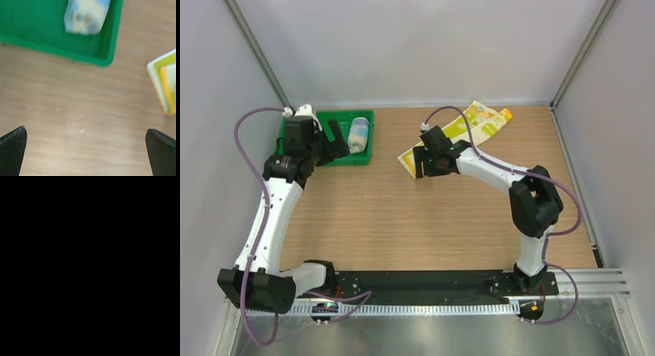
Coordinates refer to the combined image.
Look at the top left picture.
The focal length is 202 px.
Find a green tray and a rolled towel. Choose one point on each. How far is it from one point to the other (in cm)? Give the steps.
Green tray: at (5, 14), depth ≈ 36.0 cm
Rolled towel: at (88, 6), depth ≈ 32.6 cm
Difference in the image plane ≈ 14.9 cm
Depth difference = 36.0 - 32.6 = 3.4 cm
Total distance = √(difference in the image plane² + depth difference²) = √(14.9² + 3.4²) = 15.3 cm
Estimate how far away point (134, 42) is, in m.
0.43
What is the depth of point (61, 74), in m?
0.39
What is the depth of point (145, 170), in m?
0.43
